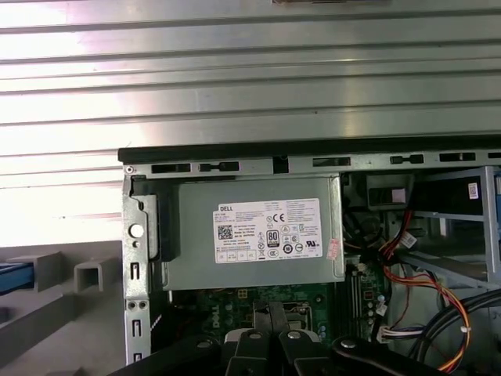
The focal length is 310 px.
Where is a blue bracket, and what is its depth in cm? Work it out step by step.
Location: (16, 276)
Opposite edges: (17, 263), (17, 288)
Span in pixels = 288 - 263 = 25 px
Actual span: about 2.5 cm
Distance = focal length * actual span / span in pixels = 310 * 2.5 / 25 = 31.0 cm
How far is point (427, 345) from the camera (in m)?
0.30
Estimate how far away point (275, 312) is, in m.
0.14
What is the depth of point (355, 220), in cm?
37.2
